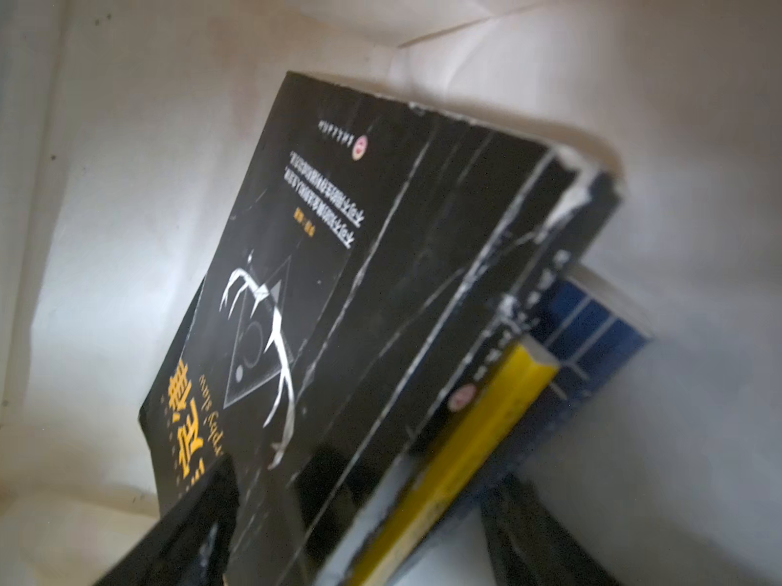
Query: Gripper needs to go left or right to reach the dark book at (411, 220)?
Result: Right.
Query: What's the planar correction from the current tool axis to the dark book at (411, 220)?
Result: It's 1.6 cm right and 6.5 cm up in the gripper's frame.
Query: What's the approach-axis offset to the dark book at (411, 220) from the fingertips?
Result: Still 1.8 cm.
